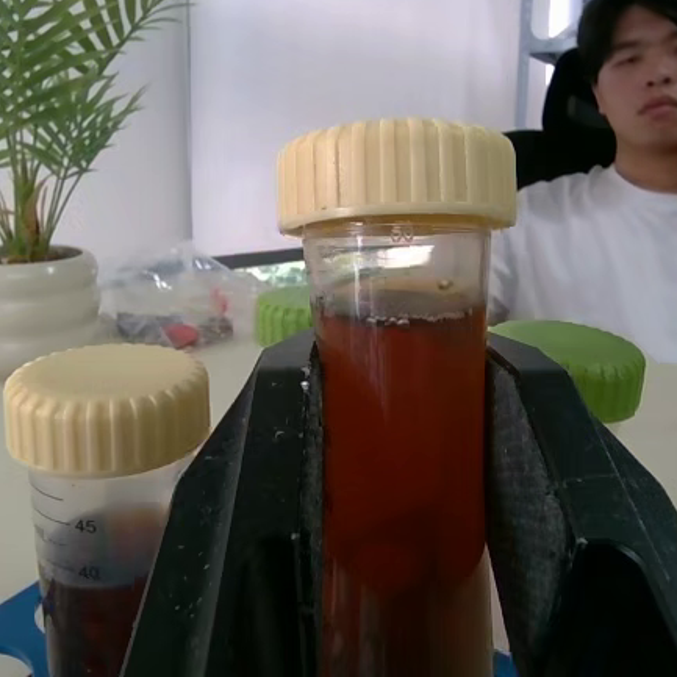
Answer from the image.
camera-frame move from the white shirt at pixel 613,255 to the green cap at pixel 601,360: 32 cm left, 8 cm down and 70 cm back
For the white shirt at pixel 613,255 versus the cream cap at pixel 113,410 in the camera frame, the vertical direction is up.
In terms of distance from the viewer, the cream cap at pixel 113,410 is, compared with the white shirt at pixel 613,255, closer.
In this photo, the way the green cap at pixel 601,360 must go, left or right, to reach the cream cap at pixel 113,410 is left.
